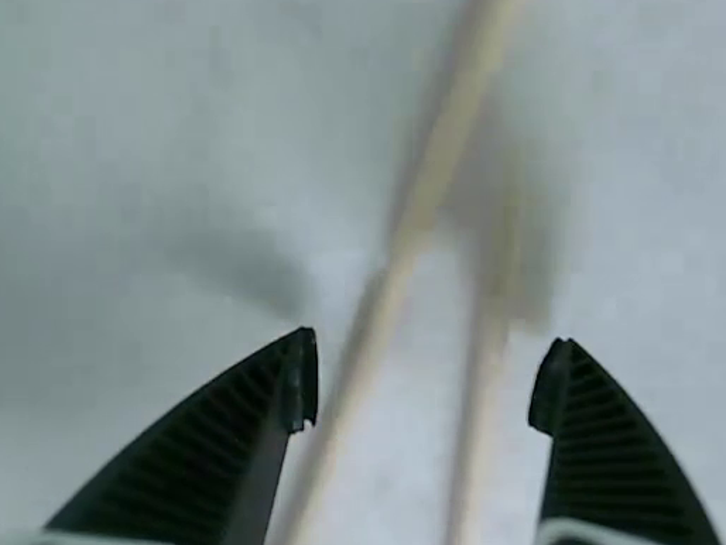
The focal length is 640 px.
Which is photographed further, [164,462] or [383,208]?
[383,208]

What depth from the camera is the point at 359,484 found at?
0.509 ft

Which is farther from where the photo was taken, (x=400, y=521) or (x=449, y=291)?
(x=400, y=521)

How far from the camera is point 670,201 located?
12.3 cm

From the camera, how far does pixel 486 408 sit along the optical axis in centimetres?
14.5

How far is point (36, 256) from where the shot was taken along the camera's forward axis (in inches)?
5.03

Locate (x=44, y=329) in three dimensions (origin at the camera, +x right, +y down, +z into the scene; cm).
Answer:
(-6.8, 1.2, 13.5)

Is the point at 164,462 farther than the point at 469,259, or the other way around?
the point at 469,259

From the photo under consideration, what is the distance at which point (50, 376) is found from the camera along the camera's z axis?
14.1 centimetres

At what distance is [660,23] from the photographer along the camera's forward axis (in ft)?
0.356

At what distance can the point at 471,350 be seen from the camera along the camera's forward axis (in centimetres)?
13.8

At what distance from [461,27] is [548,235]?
0.043 meters

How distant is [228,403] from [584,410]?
0.193ft

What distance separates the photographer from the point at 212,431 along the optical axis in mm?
101

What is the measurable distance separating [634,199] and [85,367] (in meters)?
0.120

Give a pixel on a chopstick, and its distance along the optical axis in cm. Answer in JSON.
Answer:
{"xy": [451, 126], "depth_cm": 11.6}

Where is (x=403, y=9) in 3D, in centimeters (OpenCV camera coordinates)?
(0.7, -4.4, 10.6)

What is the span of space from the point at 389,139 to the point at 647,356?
7.4cm
